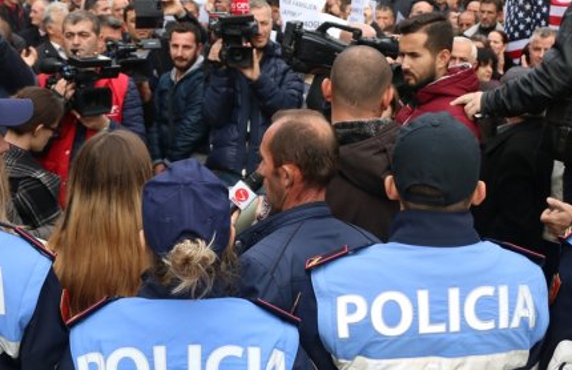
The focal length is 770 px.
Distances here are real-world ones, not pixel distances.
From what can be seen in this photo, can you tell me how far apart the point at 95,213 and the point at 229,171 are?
9.00 ft

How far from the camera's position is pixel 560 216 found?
303cm

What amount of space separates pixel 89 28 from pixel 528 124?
3.49 meters

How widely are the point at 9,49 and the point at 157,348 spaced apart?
9.27 feet

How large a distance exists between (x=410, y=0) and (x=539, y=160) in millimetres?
9923

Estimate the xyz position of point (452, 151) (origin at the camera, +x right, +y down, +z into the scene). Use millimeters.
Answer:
(479, -97, 2233)

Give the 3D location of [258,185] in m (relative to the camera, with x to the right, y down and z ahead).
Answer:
(-0.13, 0.00, 3.62)

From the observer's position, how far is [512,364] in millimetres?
2217

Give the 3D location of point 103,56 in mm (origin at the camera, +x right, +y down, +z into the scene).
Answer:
(-1056, -740, 4434)

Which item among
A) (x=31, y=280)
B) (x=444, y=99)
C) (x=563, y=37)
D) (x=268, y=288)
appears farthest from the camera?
(x=444, y=99)

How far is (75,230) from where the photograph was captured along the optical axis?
9.06 ft

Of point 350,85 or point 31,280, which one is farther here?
point 350,85

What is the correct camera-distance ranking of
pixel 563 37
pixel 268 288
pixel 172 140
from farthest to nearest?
pixel 172 140 > pixel 563 37 > pixel 268 288

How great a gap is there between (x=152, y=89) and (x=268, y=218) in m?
4.18

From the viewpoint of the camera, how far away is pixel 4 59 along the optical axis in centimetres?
417

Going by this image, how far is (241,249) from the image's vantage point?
2942mm

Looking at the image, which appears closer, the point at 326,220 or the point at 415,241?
the point at 415,241

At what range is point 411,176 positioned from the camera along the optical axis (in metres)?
2.25

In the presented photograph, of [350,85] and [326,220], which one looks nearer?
[326,220]

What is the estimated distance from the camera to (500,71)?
782 centimetres

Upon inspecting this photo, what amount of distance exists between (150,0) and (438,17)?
305 centimetres

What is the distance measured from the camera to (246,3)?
634cm

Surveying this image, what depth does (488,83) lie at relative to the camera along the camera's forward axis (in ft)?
17.7
